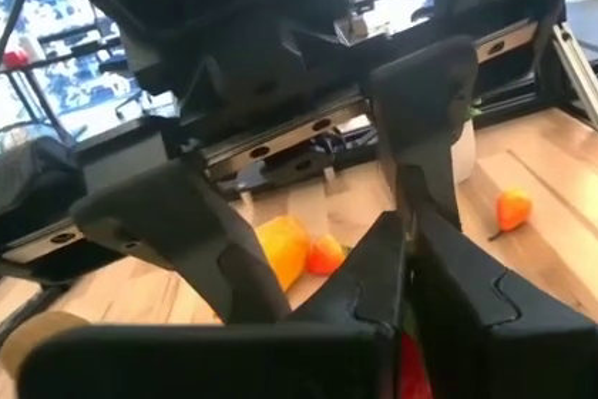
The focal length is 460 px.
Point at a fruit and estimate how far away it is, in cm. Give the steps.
Pixel: (328, 252)
Edge pixels: (308, 272), (338, 242)
Span in pixels = √((338 - 308)² + (272 - 242)²) = 42 px
Real span ≈ 3.6 cm
Depth = focal length × real span / span in pixels = 460 × 3.6 / 42 = 39.4 cm
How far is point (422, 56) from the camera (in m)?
0.114
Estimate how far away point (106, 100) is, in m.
3.619
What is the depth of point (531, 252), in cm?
37.1
